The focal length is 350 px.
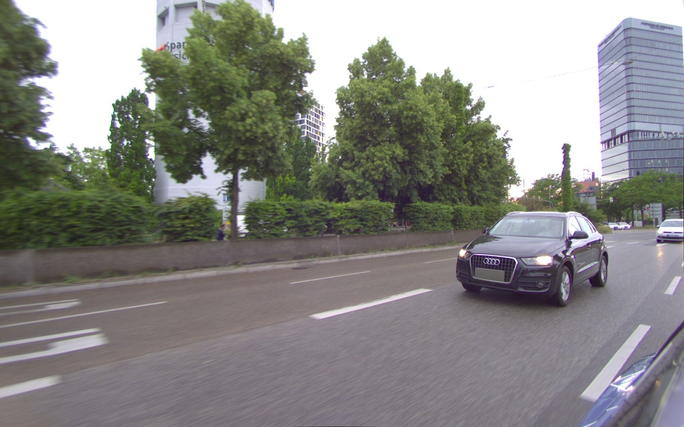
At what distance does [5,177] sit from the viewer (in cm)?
1050

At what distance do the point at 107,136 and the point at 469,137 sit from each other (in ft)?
130

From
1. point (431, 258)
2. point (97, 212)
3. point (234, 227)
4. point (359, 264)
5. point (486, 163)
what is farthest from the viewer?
point (486, 163)

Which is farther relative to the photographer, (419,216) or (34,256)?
(419,216)

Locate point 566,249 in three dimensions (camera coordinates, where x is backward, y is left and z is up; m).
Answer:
(-5.91, -3.82, -0.65)

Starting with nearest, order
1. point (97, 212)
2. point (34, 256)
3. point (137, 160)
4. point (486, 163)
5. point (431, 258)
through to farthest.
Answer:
point (34, 256) < point (97, 212) < point (431, 258) < point (486, 163) < point (137, 160)

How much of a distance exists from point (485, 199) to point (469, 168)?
3.67 metres

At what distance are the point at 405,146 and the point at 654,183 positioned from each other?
88.2 metres

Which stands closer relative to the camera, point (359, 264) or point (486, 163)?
point (359, 264)

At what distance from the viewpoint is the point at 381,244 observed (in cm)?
1706

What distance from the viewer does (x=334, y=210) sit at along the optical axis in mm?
16345

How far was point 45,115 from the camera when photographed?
33.6 feet

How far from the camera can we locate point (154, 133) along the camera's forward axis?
13134 millimetres

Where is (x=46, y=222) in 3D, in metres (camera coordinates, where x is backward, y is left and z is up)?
(-9.19, 7.56, -0.32)

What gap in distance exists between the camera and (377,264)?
1242cm

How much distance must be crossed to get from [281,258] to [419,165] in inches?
436

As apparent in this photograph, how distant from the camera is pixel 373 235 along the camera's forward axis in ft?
54.9

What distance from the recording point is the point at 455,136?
26182 millimetres

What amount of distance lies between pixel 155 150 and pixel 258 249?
18.8 feet

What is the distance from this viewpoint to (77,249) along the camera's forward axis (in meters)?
9.13

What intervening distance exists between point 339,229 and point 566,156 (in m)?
45.9

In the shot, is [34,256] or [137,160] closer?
[34,256]

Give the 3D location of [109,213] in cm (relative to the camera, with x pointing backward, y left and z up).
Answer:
(-1004, 646, -11)
